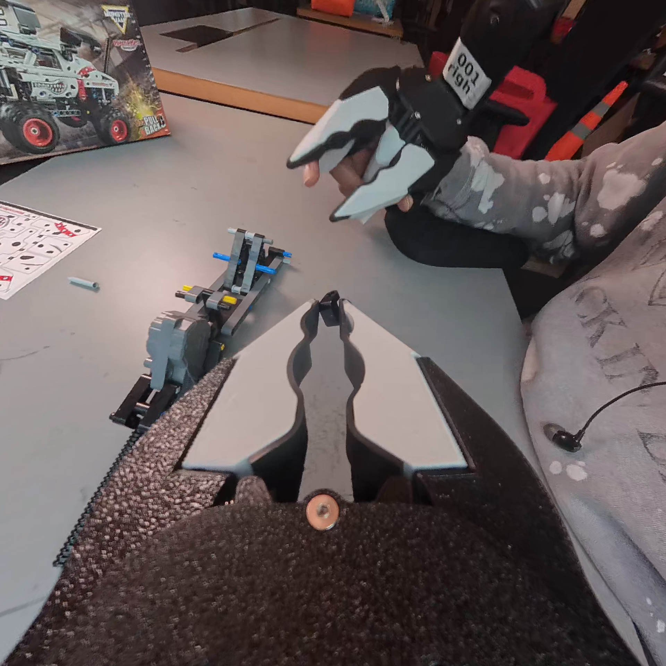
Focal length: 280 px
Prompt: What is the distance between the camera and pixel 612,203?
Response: around 28.9 centimeters

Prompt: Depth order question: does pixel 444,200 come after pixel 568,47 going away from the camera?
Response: no

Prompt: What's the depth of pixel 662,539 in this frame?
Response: around 14.6 centimeters

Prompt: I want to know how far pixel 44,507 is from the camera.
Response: around 15.1 centimeters

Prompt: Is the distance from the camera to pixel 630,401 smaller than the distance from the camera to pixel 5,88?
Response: yes

